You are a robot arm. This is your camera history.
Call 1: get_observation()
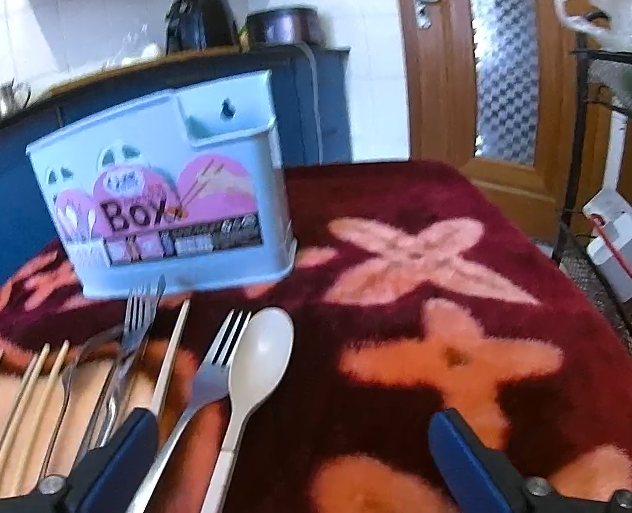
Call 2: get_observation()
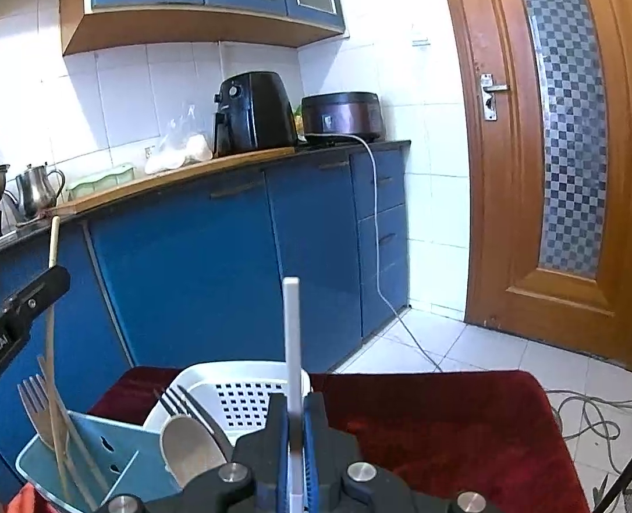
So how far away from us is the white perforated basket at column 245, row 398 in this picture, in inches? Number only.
12.3

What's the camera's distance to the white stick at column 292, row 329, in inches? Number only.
4.3

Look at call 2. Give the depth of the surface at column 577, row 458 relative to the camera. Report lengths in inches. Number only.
27.9

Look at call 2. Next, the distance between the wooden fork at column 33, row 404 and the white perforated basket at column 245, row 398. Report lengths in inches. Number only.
7.8

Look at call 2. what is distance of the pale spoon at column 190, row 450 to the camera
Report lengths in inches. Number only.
5.6

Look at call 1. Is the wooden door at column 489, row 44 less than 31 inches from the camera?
no

